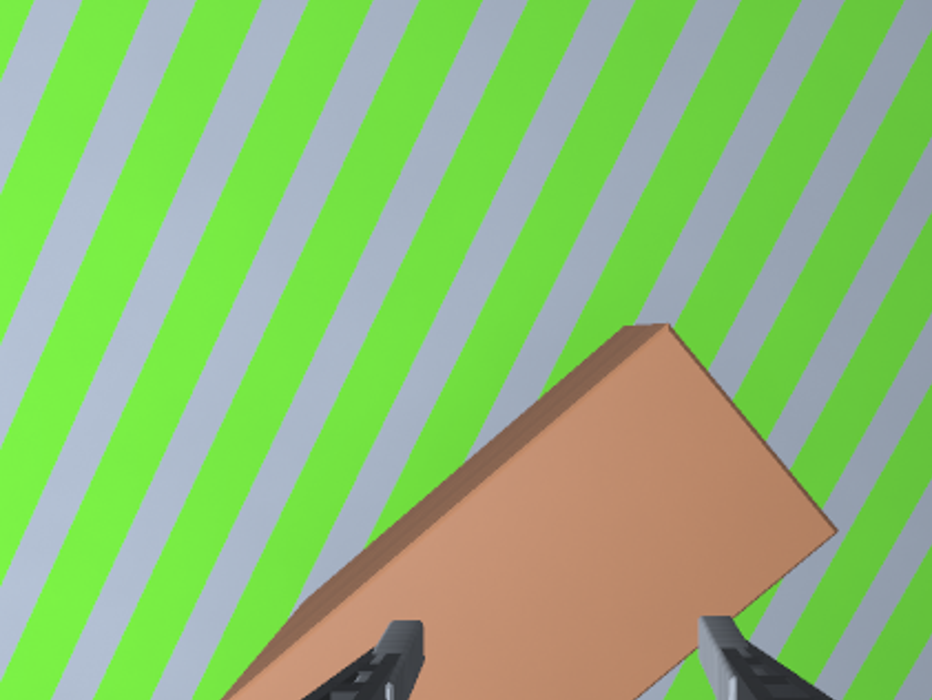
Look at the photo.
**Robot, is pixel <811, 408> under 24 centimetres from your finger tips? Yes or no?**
Yes.

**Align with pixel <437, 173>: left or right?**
Left.

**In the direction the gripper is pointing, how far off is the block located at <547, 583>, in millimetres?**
Around 14 millimetres.

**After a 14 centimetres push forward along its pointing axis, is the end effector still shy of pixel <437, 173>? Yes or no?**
No.

